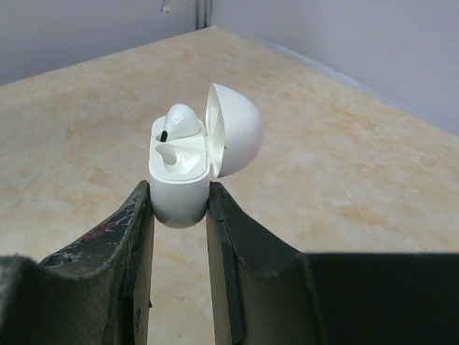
**How wide do my fingers need to spread to hold the white earbud at x=181, y=124 (cm)?**
1.3

**What distance separates the white earbud at x=181, y=124 from the camera (cm)?**
13.6

